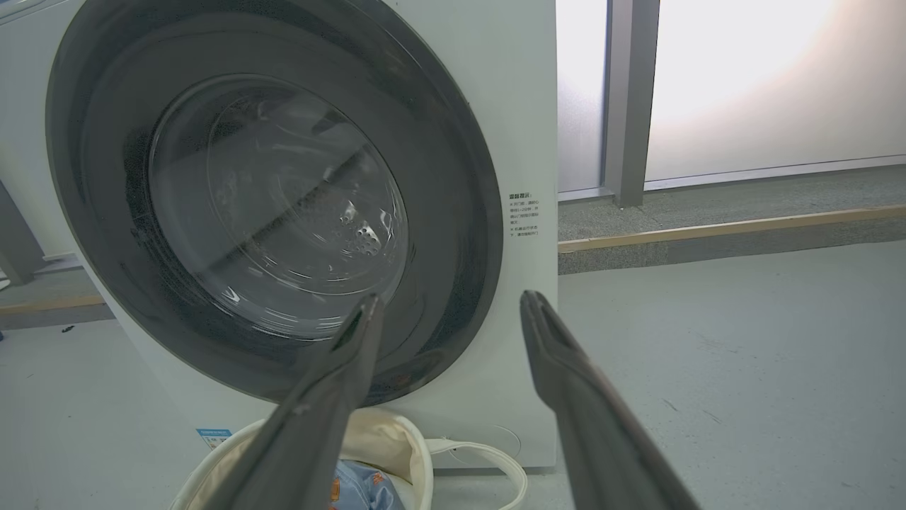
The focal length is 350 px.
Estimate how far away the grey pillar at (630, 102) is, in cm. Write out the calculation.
Physical size ≈ 15.6 cm
Edge pixels: (605, 101), (651, 104)
Size in pixels = √((651 - 605)² + (104 - 101)²) = 46 px
Distance from the camera = focal length × physical size / size in pixels = 350 × 15.6 / 46 = 118.7 cm
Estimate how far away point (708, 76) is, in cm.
115.1
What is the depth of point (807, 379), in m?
0.649
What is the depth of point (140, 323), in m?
0.416
